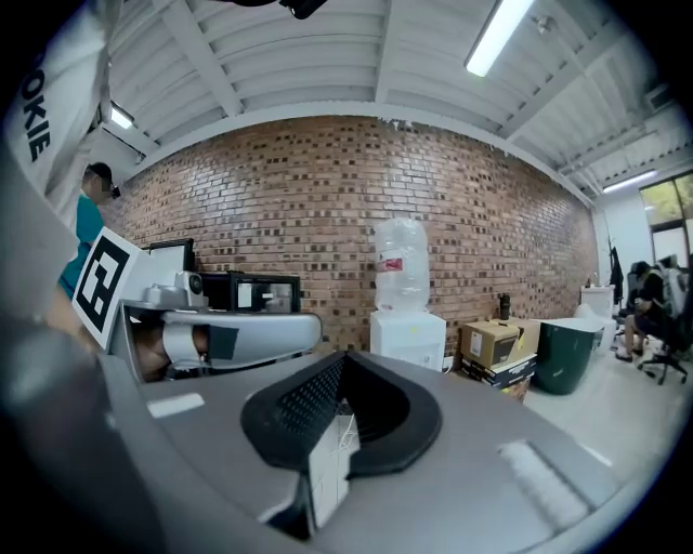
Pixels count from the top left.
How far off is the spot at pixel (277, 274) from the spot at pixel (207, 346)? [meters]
1.035 meters
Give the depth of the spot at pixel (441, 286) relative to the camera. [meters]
1.062 meters
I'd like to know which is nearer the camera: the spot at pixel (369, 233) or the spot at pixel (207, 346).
The spot at pixel (207, 346)
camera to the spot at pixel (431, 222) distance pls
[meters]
1.080 meters
